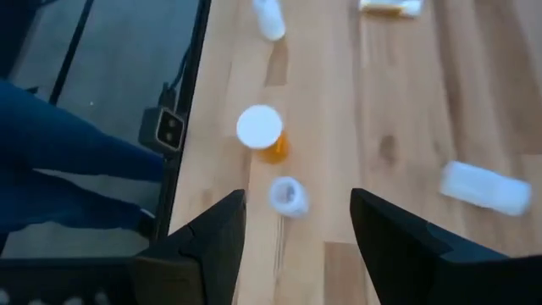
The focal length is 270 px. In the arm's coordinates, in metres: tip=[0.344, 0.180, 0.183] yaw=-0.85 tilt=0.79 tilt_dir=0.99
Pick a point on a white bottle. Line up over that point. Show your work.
White bottle: at (471, 183)
Spot straight below the gripper: (335, 240)
Gap right in the image: about 0.125 m
Gap up in the image: about 0.043 m
Image right, in the arm's axes = (cos(yaw), sin(yaw)) = (cos(-0.85), sin(-0.85)) = (0.660, -0.751)
Image up, in the arm's axes = (-sin(yaw), cos(yaw)) = (0.751, 0.660)
Move = gap right * image right + gap up * image up = 0.125 * (0.660, -0.751) + 0.043 * (0.751, 0.660) = (0.115, -0.065) m
Target = tip + move = (0.344, 0.180) + (0.115, -0.065) = (0.459, 0.115) m
Distance to move = sqrt(0.115^2 + (-0.065)^2) = 0.132 m
Lined up already (within 0.02 m)? 0.132 >= 0.02, so no
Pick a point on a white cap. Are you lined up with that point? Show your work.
White cap: at (258, 122)
Spot straight below the gripper: (335, 240)
Gap right in the image: about -0.061 m
Gap up in the image: about 0.105 m
Image right, in the arm's axes = (cos(yaw), sin(yaw)) = (cos(-0.85), sin(-0.85)) = (0.660, -0.751)
Image up, in the arm's axes = (-sin(yaw), cos(yaw)) = (0.751, 0.660)
Move = gap right * image right + gap up * image up = -0.061 * (0.660, -0.751) + 0.105 * (0.751, 0.660) = (0.039, 0.115) m
Target = tip + move = (0.344, 0.180) + (0.039, 0.115) = (0.383, 0.295) m
Distance to move = sqrt(0.039^2 + 0.115^2) = 0.121 m
Lined up (within 0.02 m)? 0.121 >= 0.02, so no
